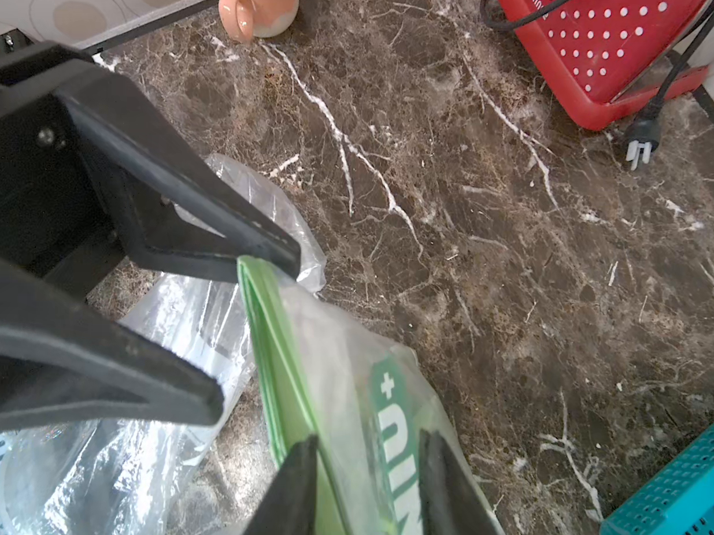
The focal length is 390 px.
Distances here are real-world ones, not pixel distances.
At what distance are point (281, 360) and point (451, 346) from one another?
1.033ft

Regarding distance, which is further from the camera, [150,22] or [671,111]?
[150,22]

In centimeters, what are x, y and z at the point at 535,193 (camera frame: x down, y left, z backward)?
(-7.7, -19.6, -41.6)

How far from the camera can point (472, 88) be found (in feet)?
1.442

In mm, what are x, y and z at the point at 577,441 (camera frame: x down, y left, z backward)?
(153, -211, -376)

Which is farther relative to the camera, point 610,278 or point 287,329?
point 610,278

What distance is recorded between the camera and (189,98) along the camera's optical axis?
45.4cm

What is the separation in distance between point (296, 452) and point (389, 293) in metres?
0.321

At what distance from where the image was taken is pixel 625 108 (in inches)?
15.50

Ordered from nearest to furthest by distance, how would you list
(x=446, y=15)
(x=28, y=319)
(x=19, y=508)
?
1. (x=28, y=319)
2. (x=19, y=508)
3. (x=446, y=15)

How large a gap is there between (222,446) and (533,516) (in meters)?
0.297

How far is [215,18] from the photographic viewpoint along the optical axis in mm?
470

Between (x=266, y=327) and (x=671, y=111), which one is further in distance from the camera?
(x=671, y=111)

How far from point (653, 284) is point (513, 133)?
20.7 cm

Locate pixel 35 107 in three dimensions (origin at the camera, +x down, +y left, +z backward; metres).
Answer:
(-0.041, 0.088, -0.106)

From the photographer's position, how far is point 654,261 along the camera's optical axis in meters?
0.400

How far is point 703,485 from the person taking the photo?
27.0 centimetres

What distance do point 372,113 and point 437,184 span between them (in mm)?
109

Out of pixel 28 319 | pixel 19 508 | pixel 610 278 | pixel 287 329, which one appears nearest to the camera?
pixel 28 319

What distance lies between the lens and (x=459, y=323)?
398 millimetres

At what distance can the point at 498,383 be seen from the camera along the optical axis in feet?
1.271

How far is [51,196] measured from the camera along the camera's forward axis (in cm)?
12.1

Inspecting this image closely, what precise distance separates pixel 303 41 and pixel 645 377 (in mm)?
507
